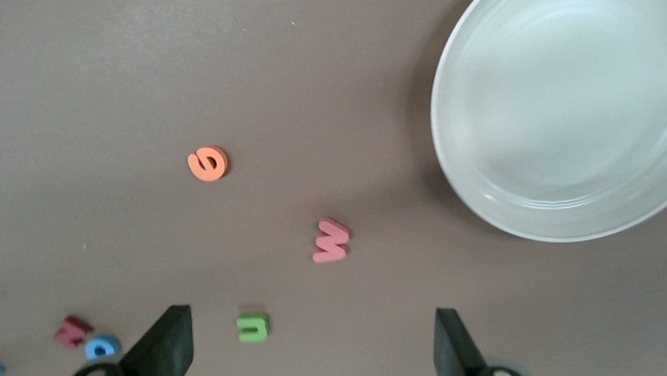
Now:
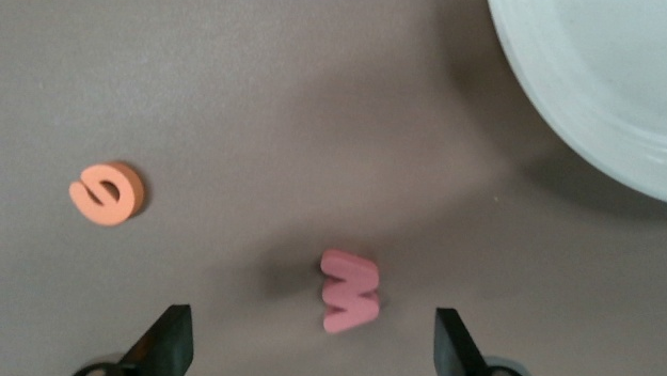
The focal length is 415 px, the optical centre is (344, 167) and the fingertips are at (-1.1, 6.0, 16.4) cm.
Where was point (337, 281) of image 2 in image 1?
[325, 235]
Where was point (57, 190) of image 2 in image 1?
[181, 157]
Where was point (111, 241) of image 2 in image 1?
[207, 191]
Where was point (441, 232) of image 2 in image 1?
[387, 218]
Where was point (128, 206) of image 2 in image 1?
[220, 172]
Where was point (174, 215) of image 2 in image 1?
[243, 180]
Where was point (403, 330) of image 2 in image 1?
[358, 267]
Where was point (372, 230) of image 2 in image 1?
[350, 210]
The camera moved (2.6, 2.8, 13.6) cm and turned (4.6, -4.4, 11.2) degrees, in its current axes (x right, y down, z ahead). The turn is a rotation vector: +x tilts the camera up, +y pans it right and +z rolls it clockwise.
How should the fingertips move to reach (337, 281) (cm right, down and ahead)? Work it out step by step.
Match in image 1: (325, 235)
Lens distortion: small
Without the rotation = (325, 235) rotated by (-4.6, 4.4, -11.2) degrees = (374, 269)
Disparity in x = 374 - 337 = 37 px
Pixels from centre = 374 - 344 = 30 px
Depth = (focal length × move right - pixels from centre × move ahead) / disparity = (415 × 2.6 - 30 × 13.6) / 37 = (1079 - 408) / 37 = 671 / 37 = 18.1 cm
Right of the camera = (x - centre x) × depth / focal length = (337 - 344) × 18.1 / 415 = -0.3 cm
Down from the camera = (y - centre y) × depth / focal length = (281 - 167) × 18.1 / 415 = 5.0 cm
From the fingertips = (right, down, depth) - fingertips = (-0.3, 5.0, 18.1) - (-1.1, 6.0, 16.4) = (0.8, -1.0, 1.7) cm
Between the fingers? no
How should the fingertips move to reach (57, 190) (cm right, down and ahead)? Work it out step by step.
Match in image 1: (181, 157)
Lens distortion: small
Without the rotation = (181, 157) rotated by (-4.6, 4.4, -11.2) degrees = (220, 218)
Disparity in x = 220 - 57 = 163 px
Pixels from centre = 220 - 344 = -124 px
Depth = (focal length × move right - pixels from centre × move ahead) / disparity = (415 × 2.6 - (-124) × 13.6) / 163 = (1079 - (-1686.4)) / 163 = 2765.4 / 163 = 17.0 cm
Right of the camera ≈ -11.9 cm
Down from the camera ≈ 1.0 cm
From the fingertips = (right, down, depth) - fingertips = (-11.9, 1.0, 17.0) - (-1.1, 6.0, 16.4) = (-10.8, -5.0, 0.6) cm
Between the fingers? no
